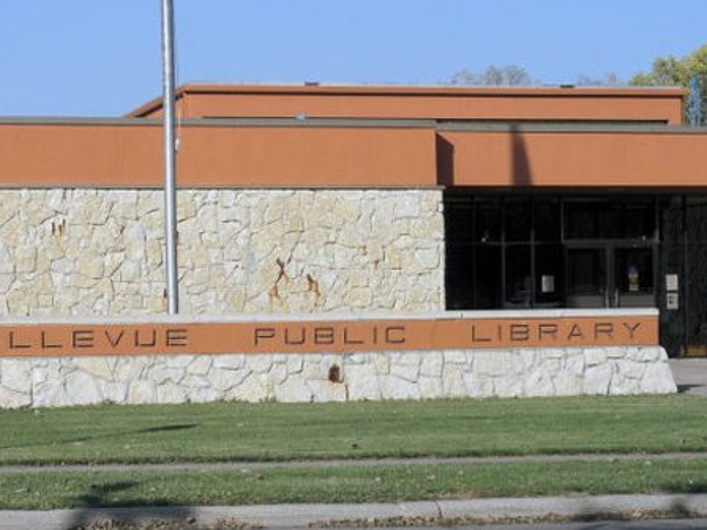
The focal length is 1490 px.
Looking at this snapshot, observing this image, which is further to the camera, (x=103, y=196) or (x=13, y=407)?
(x=103, y=196)

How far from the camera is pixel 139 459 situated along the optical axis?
50.8 ft

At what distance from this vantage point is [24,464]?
15488mm

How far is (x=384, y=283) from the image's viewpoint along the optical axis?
105 feet

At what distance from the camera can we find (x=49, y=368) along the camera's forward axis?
22418 mm

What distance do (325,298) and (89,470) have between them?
17.2 m

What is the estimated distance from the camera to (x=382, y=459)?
51.6 ft

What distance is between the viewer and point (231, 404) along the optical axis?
22556 millimetres

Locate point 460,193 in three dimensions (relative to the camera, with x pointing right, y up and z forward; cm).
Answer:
(253, 171, 3570)

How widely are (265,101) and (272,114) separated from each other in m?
0.36

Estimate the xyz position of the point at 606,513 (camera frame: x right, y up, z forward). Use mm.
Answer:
(2191, -2153, 12952)

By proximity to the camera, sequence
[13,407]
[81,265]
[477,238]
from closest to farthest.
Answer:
1. [13,407]
2. [81,265]
3. [477,238]

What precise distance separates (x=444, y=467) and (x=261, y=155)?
698 inches

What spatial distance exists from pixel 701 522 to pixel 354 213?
19.8 m

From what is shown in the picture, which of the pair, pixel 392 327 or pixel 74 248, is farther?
pixel 74 248

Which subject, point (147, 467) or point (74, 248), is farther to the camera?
point (74, 248)

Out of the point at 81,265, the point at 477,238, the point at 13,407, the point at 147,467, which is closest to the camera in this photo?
the point at 147,467

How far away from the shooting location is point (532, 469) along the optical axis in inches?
577

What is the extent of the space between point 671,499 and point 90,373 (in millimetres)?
11570

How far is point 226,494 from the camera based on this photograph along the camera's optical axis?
12.9 metres

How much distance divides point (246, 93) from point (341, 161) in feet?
22.8

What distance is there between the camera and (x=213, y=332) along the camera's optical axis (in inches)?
906

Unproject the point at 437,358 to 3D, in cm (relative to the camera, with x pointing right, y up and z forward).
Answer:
(134, -149, 2363)
